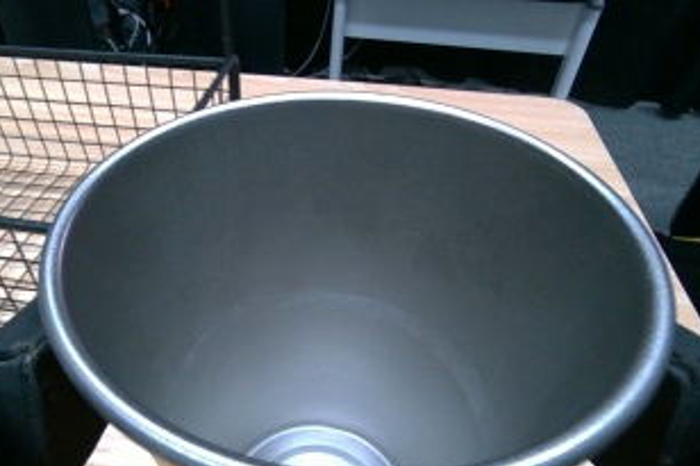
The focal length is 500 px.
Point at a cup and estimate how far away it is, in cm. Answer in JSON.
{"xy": [360, 317], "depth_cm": 12.6}
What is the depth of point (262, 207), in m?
0.107
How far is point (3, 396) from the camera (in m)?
0.065
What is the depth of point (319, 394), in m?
0.138
